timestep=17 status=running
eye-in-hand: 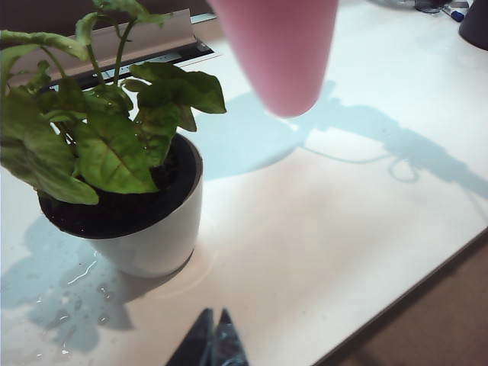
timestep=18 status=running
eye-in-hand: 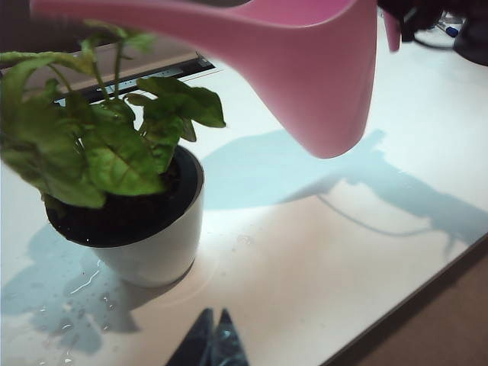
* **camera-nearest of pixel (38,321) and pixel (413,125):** pixel (38,321)
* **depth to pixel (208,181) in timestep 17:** 0.479 m
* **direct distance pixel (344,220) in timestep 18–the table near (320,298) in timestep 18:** 0.118 m
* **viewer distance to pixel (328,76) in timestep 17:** 0.670 m
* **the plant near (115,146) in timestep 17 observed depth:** 0.216 m
